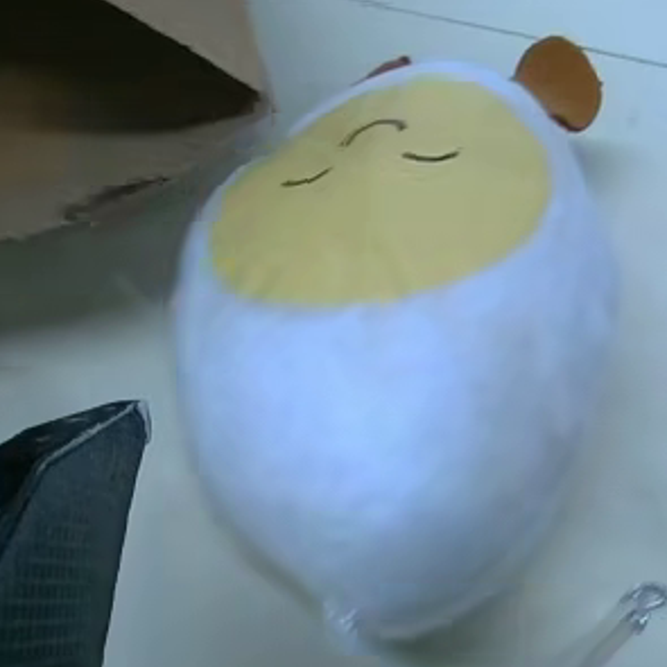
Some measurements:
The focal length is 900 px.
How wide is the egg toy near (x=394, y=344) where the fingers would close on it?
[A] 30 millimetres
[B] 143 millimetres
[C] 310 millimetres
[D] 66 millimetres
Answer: [D] 66 millimetres
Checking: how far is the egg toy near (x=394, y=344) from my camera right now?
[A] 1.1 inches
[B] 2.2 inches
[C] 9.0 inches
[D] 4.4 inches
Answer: [D] 4.4 inches
